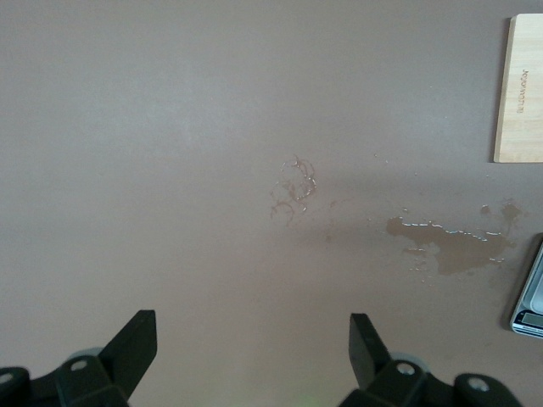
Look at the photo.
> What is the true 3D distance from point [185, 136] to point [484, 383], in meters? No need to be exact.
around 0.57 m
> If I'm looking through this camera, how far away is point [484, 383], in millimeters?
around 93 mm
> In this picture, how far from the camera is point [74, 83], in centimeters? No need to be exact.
around 57 cm
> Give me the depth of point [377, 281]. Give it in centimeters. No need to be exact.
around 63 cm
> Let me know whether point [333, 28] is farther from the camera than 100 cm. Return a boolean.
false
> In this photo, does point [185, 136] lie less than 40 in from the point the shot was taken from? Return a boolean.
true
